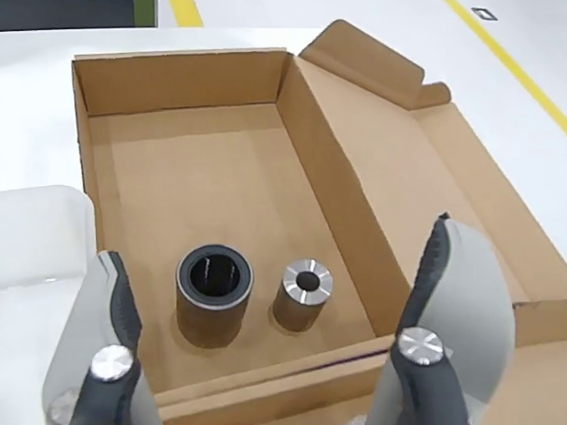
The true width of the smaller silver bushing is 3.7 cm.
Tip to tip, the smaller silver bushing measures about 6.2 cm.
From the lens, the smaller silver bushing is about 32.0 cm away.
